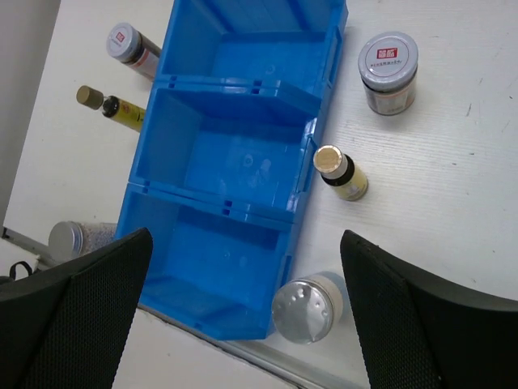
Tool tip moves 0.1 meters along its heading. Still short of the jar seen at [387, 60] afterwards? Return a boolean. True
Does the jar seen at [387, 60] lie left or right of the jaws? Right.
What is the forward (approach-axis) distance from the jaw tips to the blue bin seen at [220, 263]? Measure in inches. 6.2 inches.
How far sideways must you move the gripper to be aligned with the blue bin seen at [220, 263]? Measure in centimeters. Left by 5.6 centimeters.
